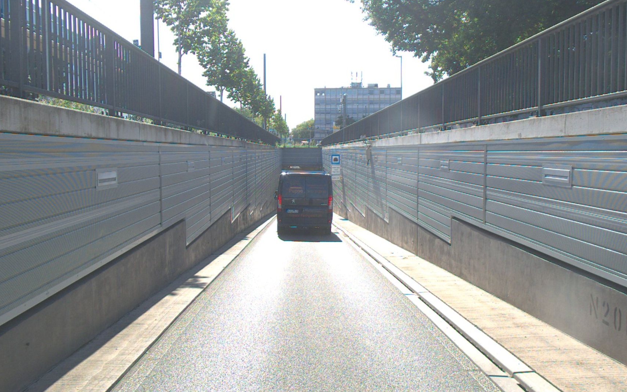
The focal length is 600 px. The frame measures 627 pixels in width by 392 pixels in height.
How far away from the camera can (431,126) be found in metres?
13.6

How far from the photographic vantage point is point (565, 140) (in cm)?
635

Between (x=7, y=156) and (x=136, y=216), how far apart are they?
10.9 ft

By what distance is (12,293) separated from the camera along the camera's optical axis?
13.7 ft

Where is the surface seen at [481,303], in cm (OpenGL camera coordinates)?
(227, -139, -811)

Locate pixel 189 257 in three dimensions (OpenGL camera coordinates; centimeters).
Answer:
(-230, -108, -1104)

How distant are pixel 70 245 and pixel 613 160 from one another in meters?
4.90

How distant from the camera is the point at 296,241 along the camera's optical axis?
1915 cm

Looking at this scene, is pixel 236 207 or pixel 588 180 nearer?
pixel 588 180

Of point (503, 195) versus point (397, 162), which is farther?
point (397, 162)

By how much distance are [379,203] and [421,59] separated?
2813 cm

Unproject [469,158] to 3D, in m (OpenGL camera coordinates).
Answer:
(2.59, 0.59, -9.85)

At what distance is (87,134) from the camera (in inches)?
231

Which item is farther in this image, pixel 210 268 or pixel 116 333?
pixel 210 268

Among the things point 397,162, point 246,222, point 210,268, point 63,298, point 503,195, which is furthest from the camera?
point 246,222

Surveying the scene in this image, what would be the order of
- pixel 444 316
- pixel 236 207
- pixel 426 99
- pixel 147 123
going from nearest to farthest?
pixel 444 316, pixel 147 123, pixel 426 99, pixel 236 207

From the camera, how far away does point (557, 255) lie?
6.56m

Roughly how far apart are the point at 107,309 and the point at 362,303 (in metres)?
3.53

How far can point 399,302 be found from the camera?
8.39 meters

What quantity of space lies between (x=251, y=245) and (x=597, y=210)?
12562mm

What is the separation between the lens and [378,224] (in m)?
21.1

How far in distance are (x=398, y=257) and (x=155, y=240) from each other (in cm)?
712

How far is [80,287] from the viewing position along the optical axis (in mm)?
5568
